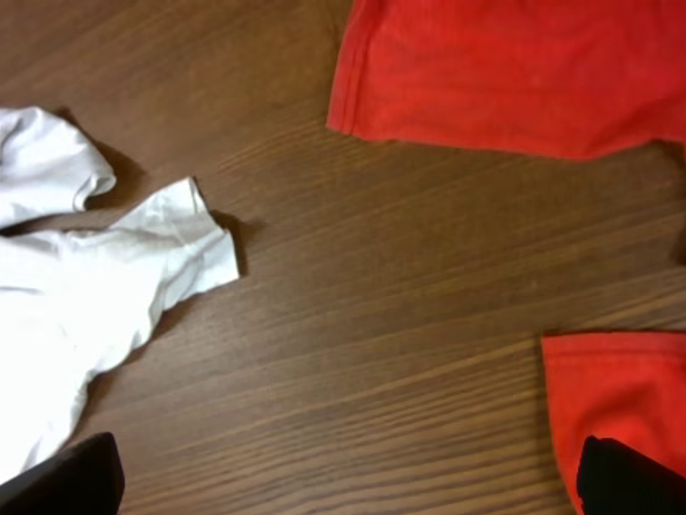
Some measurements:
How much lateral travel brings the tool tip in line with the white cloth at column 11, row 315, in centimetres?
24.4 to the left
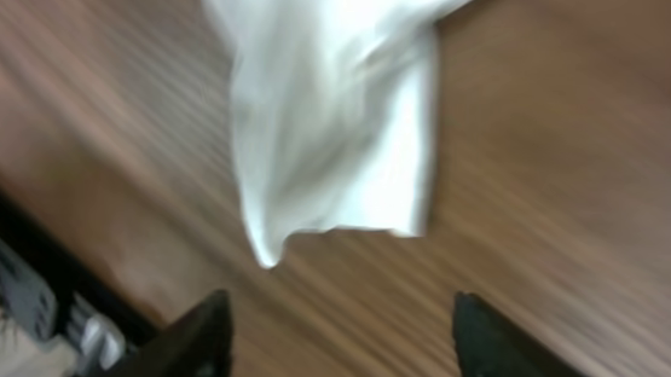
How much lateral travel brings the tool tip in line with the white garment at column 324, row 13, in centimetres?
1.1 to the left
